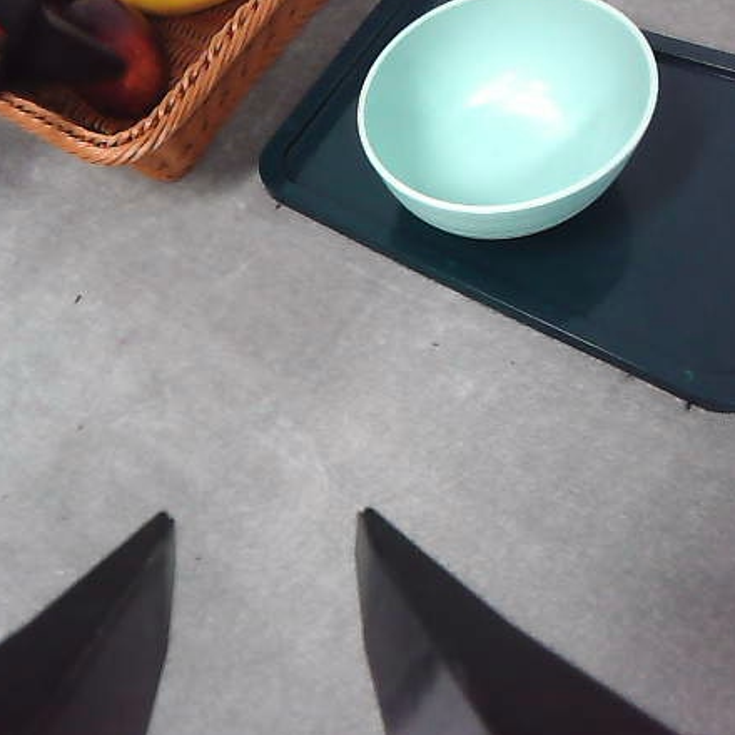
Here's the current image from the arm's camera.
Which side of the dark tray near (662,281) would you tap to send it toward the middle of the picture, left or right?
right
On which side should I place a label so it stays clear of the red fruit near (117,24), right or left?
right
